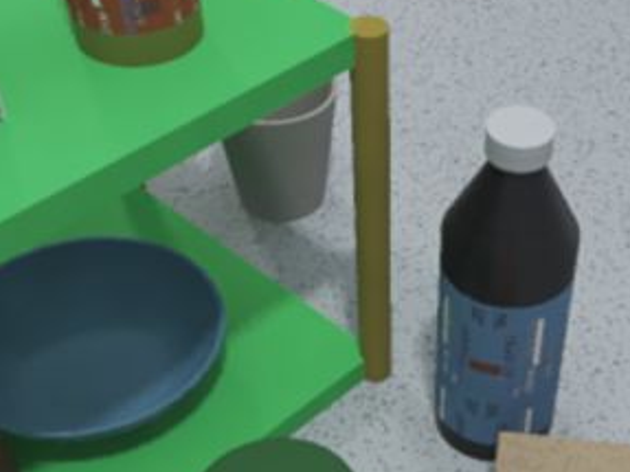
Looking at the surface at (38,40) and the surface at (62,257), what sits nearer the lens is the surface at (38,40).
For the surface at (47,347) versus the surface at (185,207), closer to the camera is the surface at (47,347).
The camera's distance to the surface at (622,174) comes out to 77.4 centimetres.
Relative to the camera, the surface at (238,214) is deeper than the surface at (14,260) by 9.9 centimetres.
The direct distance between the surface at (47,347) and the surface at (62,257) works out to 5.2 centimetres.
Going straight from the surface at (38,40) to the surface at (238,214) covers 27.1 centimetres.
